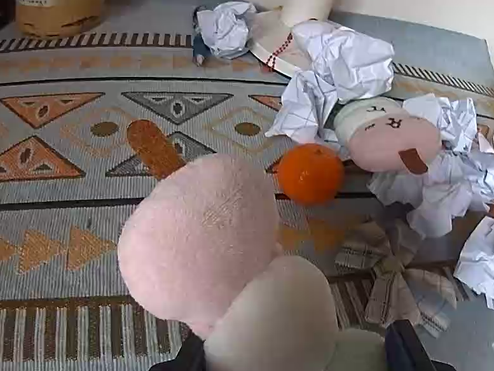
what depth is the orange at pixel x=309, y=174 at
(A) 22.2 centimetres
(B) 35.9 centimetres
A
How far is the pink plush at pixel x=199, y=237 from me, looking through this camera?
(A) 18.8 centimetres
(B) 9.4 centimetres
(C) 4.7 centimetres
B
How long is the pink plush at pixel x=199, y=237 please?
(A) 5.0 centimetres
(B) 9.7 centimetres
A
